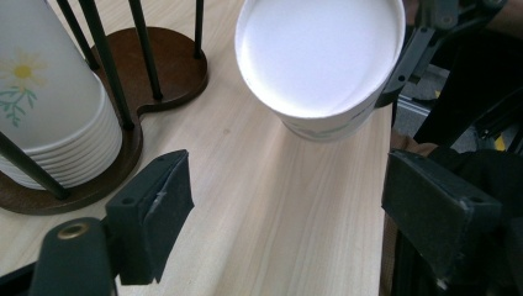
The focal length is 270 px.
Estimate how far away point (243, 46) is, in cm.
9.5
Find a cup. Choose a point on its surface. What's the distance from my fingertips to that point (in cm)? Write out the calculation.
Where the fingertips would meet: pixel (284, 165), depth ~ 11.4 cm
Cup: pixel (318, 47), depth ~ 8.8 cm
Forward = object depth - fingertip depth = 8.8 - 11.4 = -2.6 cm
Right of the fingertips ~ 0.9 cm
Down from the fingertips ~ -4.0 cm
Distance = sqrt(forward**2 + right**2 + down**2) = sqrt((-2.6)**2 + 0.9**2 + (-4.0)**2) = 4.9 cm
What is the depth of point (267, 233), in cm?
19.5
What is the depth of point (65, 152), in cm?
15.0
